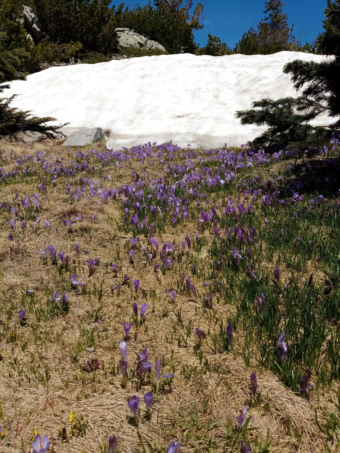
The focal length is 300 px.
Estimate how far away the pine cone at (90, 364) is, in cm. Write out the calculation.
Edge pixels: (82, 365), (99, 365)
Actual span ≈ 12.2 cm
Span in the image = 99 - 82 = 17 px
Distance from the camera = focal length × actual span / span in the image = 300 × 12.2 / 17 = 215.3 cm
